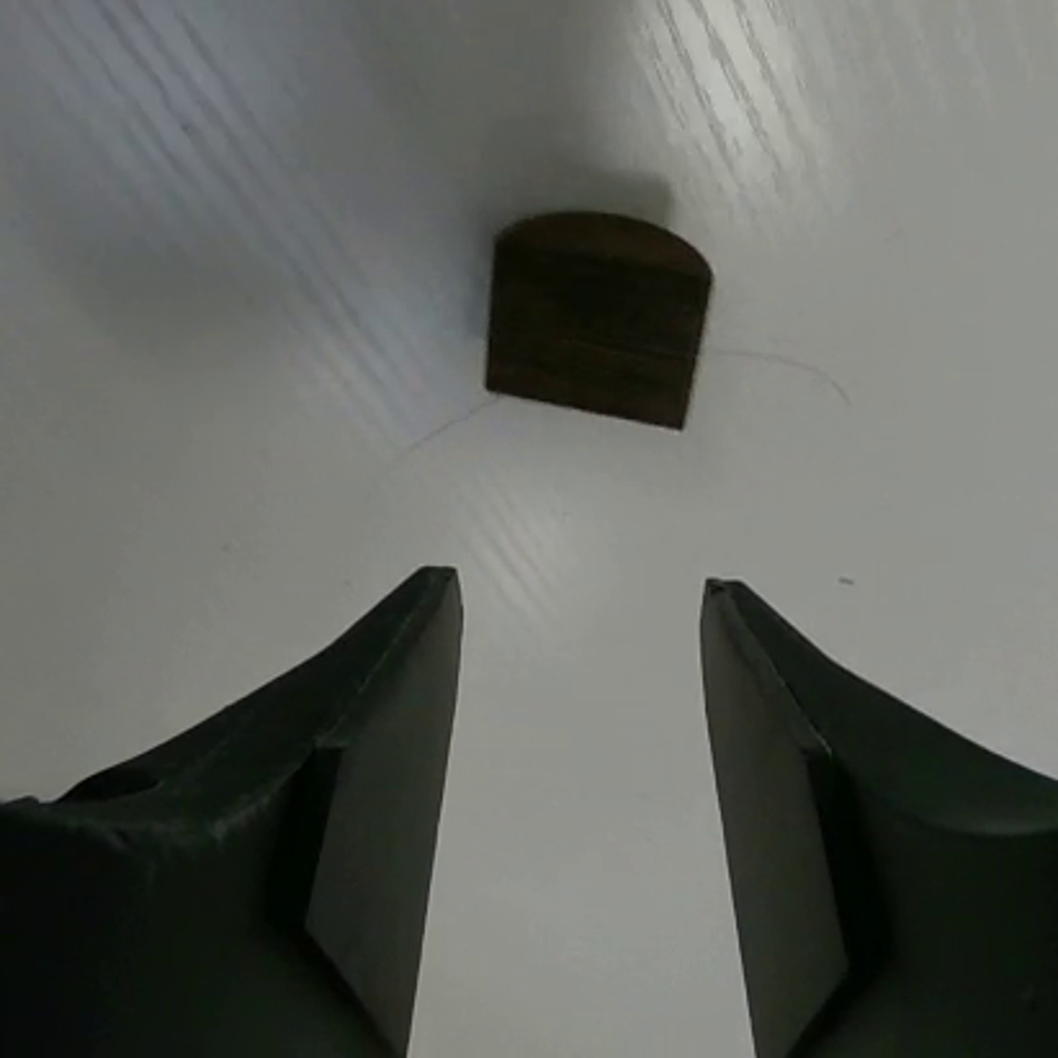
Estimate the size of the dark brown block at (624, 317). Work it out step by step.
Real size ≈ 3.6 cm
Edge pixels: (489, 291), (704, 333)
Size in the image = √((704 − 489)² + (333 − 291)²) = 219 px
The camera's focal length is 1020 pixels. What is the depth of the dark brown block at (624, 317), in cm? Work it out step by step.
Depth = focal length × real size / size in the image = 1020 × 3.6 / 219 = 16.8 cm
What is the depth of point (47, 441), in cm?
18.7
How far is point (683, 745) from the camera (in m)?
0.264
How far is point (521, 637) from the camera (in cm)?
23.2
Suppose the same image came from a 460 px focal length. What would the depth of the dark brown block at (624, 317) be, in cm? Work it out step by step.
Depth = focal length × real size / size in the image = 460 × 3.6 / 219 = 7.6 cm
